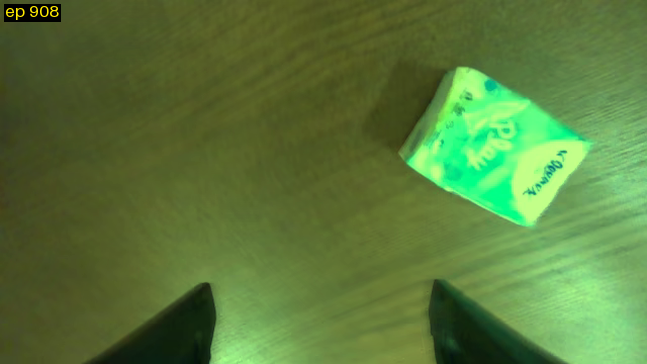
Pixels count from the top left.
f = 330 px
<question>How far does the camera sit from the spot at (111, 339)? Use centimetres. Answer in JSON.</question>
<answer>{"answer_cm": 23.1}</answer>
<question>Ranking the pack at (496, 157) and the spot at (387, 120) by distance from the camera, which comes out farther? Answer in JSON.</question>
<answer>{"answer": "spot at (387, 120)"}</answer>
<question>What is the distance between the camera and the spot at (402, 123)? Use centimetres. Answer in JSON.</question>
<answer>{"answer_cm": 18.3}</answer>
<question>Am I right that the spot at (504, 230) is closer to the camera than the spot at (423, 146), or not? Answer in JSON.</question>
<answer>{"answer": false}</answer>
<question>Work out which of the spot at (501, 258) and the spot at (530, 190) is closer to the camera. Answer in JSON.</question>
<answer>{"answer": "spot at (530, 190)"}</answer>
